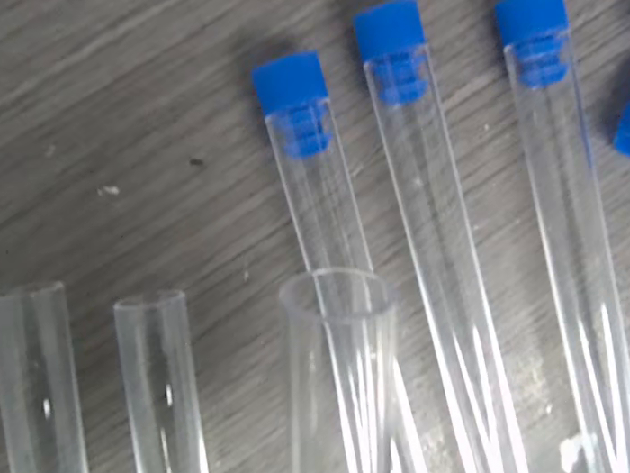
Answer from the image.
Operator: Is pixel (624, 436) less than 10 in away from where the picture was taken? Return a boolean.
Robot: true
Operator: Is pixel (381, 286) more than 2.7 in from where the picture was taken? Return a boolean.
Robot: true
Operator: What distance is pixel (595, 112) from the camera at? Give it in inches.
Robot: Looks like 6 in.
Operator: Can you estimate how far pixel (595, 112) is from pixel (248, 296)? Give it in inches.
Robot: Approximately 4 in.
Operator: What's the camera-distance offset of pixel (558, 459) beyond pixel (43, 187)? Give it in inches.
Robot: 1 in behind.
Operator: Give me the direct distance from pixel (624, 436) to pixel (448, 231). Give it in inches.
Robot: They're about 3 in apart.
Operator: What depth would a depth sensor at the camera report for pixel (448, 231)? Give it in inches.
Robot: Pixel (448, 231) sits about 6 in away.
